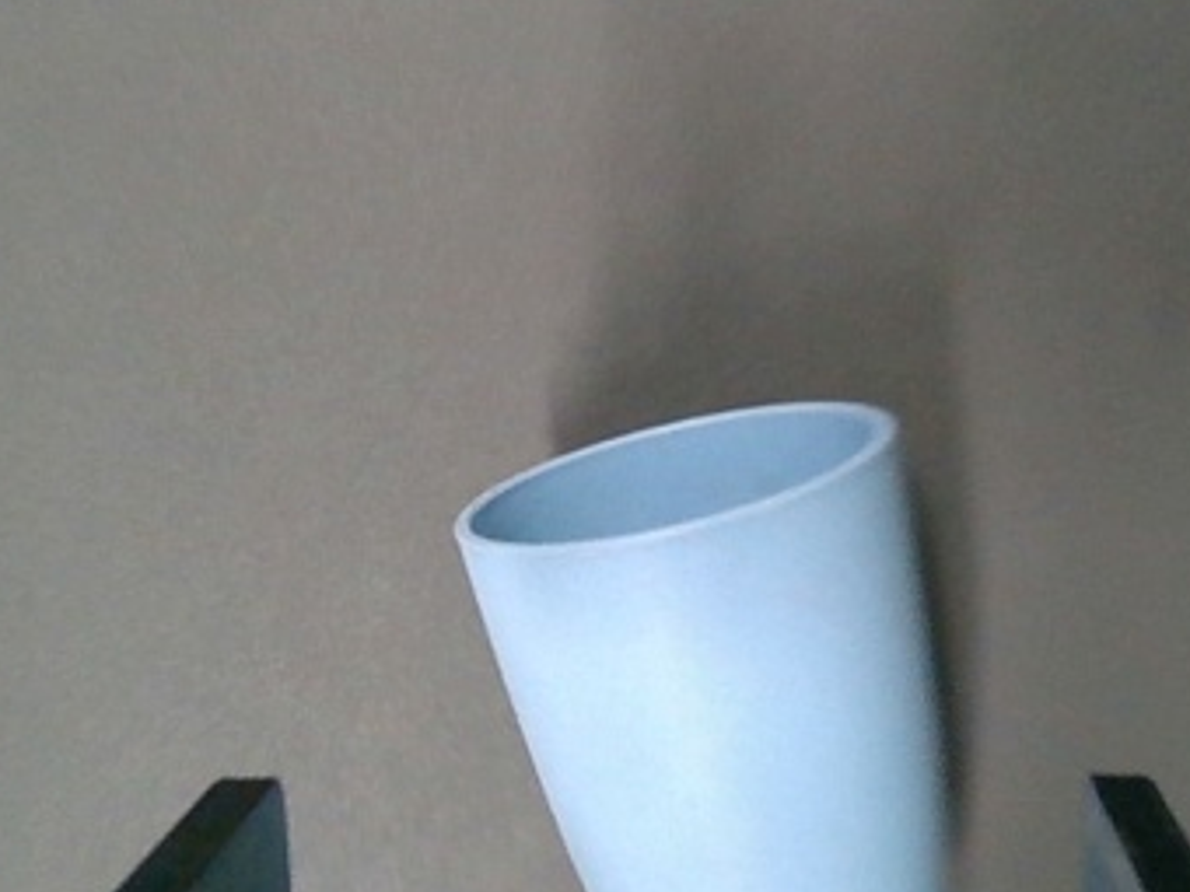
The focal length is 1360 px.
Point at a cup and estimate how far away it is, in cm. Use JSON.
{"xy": [694, 589], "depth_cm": 21.8}
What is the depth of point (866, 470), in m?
0.240
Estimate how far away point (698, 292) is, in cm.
28.2
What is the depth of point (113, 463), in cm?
27.9
